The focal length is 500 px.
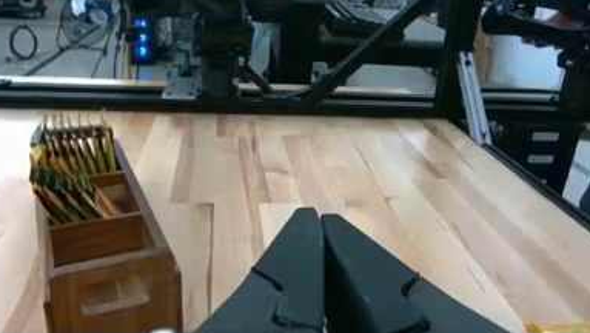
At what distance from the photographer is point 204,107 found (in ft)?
2.773

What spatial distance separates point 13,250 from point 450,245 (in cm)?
42.4

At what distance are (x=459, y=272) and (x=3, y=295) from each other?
39.8cm

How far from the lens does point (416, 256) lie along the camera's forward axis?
1.637 feet

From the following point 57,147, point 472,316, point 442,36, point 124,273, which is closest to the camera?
point 472,316

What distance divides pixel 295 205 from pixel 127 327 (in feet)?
0.917

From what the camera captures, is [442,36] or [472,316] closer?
[472,316]

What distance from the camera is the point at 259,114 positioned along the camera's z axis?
863 mm

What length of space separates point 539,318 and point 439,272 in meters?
0.090

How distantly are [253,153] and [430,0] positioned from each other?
0.493m

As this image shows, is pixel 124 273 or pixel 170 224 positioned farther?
pixel 170 224

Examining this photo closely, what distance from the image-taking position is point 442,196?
62.5 centimetres

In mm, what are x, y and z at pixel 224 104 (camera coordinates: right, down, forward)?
(-121, -106, 841)

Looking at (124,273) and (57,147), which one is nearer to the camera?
(124,273)

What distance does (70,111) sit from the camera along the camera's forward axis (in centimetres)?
80.7

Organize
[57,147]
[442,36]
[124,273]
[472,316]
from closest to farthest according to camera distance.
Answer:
[472,316] < [124,273] < [57,147] < [442,36]

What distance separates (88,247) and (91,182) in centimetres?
8.9

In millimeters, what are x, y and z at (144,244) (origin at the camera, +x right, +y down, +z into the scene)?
(-116, 59, 382)

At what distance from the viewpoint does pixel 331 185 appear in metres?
0.626

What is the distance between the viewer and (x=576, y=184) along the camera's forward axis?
1334 millimetres

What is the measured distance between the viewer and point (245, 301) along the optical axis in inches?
2.70

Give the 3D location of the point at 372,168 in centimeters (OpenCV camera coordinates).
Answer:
(10.4, 0.3, 68.6)

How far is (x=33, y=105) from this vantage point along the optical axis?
2.641 feet
